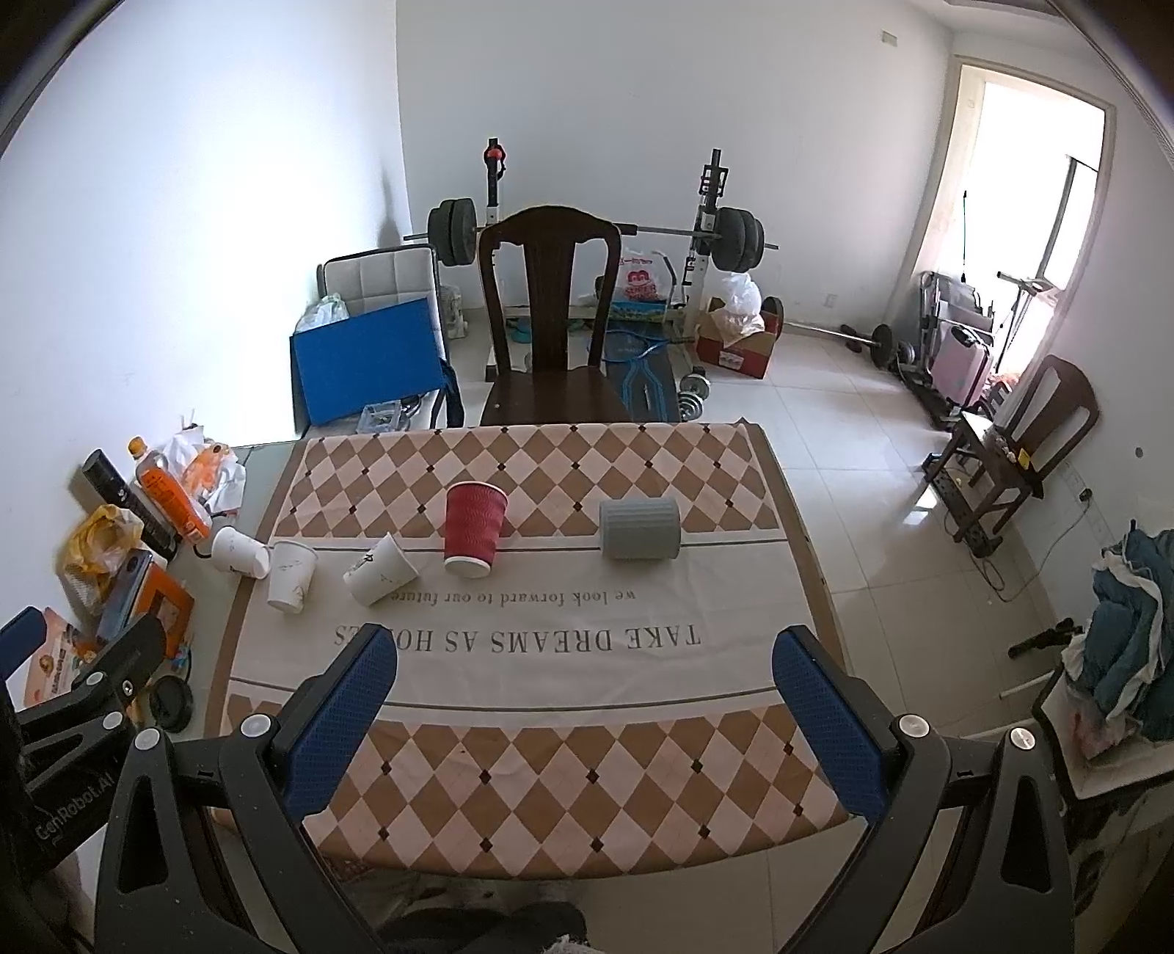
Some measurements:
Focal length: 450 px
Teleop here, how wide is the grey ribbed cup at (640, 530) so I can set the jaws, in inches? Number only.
4.2
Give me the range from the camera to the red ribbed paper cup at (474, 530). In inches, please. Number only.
22.8
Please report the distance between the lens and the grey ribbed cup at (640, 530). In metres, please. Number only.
0.580
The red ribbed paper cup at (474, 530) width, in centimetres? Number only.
7.6
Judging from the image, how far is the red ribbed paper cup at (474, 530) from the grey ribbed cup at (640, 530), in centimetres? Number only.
21.6
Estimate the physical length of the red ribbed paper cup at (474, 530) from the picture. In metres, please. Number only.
0.130
